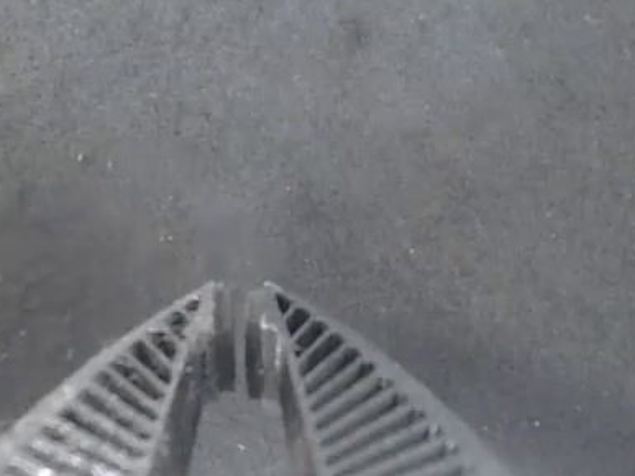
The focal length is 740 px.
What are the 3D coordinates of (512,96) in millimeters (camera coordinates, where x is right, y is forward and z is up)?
(42, 160, 31)

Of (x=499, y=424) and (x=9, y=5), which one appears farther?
(x=9, y=5)

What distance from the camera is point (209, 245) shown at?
0.162m

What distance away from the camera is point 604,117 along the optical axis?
0.157 m

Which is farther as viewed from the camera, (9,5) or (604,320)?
(9,5)

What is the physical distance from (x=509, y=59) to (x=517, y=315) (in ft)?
0.184

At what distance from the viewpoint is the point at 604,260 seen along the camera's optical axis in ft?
0.495

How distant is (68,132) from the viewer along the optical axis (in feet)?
0.562

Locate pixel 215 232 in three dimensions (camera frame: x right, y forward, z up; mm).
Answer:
(-22, 162, 1)

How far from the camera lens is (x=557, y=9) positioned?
0.533 feet

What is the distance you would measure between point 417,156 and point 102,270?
0.241 feet

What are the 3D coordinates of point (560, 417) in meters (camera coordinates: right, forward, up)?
(0.048, 0.146, -0.035)

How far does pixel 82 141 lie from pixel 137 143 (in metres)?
0.013

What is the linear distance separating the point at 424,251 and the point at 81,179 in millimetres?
79

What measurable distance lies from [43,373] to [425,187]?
91mm

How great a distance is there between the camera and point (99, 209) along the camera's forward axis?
0.167 m

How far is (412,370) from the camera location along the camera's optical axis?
151 mm

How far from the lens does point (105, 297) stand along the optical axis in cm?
16.2

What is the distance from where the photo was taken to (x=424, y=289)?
15.4 centimetres
